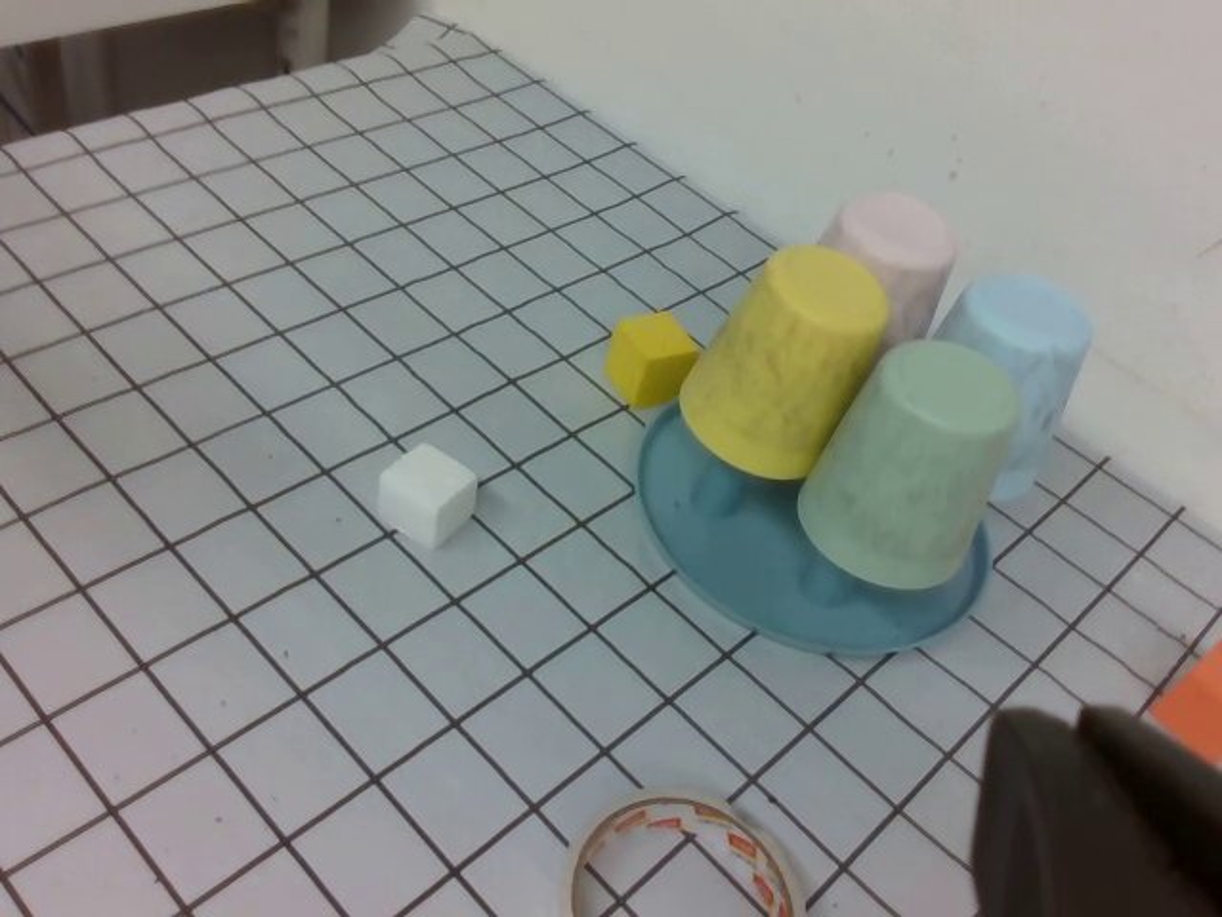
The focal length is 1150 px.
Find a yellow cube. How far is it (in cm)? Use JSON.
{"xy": [652, 358], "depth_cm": 60.1}
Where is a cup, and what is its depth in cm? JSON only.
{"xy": [892, 497], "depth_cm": 46.1}
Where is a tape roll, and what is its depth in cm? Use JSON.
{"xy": [757, 864], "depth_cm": 43.9}
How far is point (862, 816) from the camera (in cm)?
47.3
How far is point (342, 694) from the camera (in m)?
0.465
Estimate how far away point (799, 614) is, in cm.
53.6
